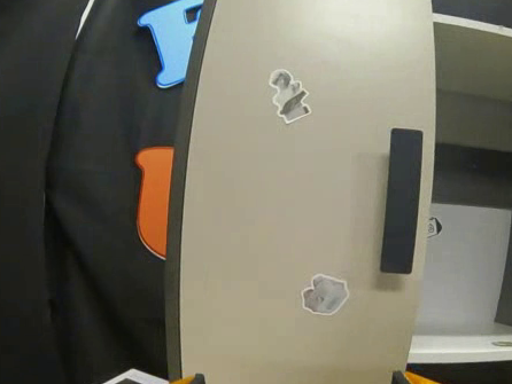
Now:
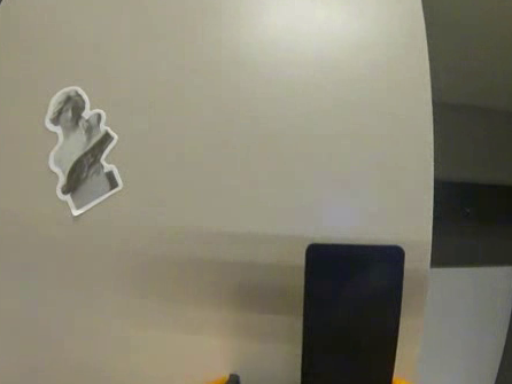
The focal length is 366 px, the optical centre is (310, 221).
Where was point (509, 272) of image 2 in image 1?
[506, 214]
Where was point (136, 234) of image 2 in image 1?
[321, 138]
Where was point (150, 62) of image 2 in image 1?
[327, 72]
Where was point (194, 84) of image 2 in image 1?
[346, 83]
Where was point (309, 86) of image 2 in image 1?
[391, 88]
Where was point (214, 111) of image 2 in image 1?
[355, 94]
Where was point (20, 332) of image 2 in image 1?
[244, 185]
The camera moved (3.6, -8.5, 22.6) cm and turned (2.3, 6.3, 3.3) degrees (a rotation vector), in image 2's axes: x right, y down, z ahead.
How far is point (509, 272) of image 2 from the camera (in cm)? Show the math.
In image 1: (506, 214)
Lens distortion: too large to triangulate
Depth ≈ 40.9 cm
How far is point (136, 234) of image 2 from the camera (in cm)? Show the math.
In image 1: (321, 138)
Lens distortion: too large to triangulate
Depth ≈ 13.5 cm
